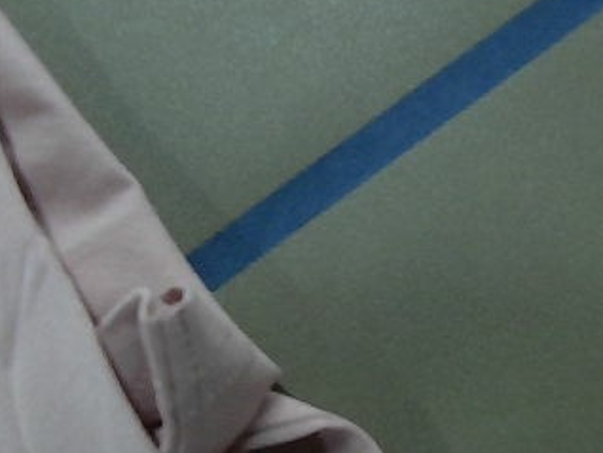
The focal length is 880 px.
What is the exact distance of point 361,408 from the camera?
179mm

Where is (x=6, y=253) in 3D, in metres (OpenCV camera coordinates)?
(-0.062, 0.006, 0.190)

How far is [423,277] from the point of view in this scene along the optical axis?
181 millimetres

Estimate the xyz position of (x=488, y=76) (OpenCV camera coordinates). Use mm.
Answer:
(40, -32, 186)

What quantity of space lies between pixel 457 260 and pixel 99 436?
81mm

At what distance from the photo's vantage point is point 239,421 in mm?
177

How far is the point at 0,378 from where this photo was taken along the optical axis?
186 mm

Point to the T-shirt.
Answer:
(226, 448)

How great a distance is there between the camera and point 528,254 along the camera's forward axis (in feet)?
0.588

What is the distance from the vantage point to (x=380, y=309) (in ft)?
0.596

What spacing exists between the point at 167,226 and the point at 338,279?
0.039m

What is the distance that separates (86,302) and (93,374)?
1.6 centimetres

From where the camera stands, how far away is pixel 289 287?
0.607ft

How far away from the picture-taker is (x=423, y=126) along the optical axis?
187 millimetres

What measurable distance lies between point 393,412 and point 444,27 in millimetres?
83
